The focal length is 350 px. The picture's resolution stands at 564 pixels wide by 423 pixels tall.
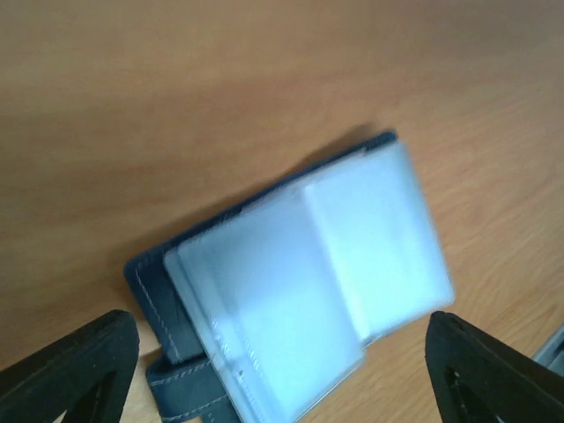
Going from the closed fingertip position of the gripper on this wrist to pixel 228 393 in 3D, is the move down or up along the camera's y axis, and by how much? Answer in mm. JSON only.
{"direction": "down", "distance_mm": 44}

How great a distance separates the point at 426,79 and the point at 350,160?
4.44 inches

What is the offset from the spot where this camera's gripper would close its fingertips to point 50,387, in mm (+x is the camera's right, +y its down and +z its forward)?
(-41, -3, -36)

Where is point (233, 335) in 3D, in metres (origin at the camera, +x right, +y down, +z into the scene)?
(-0.019, 0.053, 0.145)

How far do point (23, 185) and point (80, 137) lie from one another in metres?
0.03

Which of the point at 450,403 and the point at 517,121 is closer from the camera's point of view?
the point at 450,403

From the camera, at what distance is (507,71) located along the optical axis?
30.3cm

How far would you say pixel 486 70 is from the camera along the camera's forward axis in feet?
0.93

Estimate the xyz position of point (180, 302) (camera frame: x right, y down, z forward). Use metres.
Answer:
(-0.039, 0.037, 0.136)

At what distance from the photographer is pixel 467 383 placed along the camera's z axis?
0.07 metres

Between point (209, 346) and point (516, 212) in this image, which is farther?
point (516, 212)

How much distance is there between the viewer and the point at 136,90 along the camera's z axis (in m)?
0.14

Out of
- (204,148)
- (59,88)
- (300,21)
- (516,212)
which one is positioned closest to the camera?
(59,88)

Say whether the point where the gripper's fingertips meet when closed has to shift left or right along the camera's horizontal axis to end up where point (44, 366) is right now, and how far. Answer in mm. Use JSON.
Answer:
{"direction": "left", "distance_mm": 44}

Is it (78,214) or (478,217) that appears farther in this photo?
(478,217)

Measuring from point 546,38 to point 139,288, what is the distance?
0.44 meters

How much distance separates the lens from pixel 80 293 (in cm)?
12.6

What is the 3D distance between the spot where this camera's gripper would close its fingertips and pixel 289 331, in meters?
0.07

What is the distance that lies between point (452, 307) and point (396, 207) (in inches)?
4.35

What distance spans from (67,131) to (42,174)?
0.059ft

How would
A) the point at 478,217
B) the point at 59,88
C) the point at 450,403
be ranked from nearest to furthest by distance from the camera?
the point at 450,403, the point at 59,88, the point at 478,217

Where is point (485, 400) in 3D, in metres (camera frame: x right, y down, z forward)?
(0.038, 0.035, 0.063)

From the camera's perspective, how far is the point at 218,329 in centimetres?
14.3

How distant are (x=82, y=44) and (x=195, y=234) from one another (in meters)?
0.09

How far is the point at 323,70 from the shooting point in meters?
0.19

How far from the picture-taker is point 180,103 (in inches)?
5.88

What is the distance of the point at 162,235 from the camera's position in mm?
142
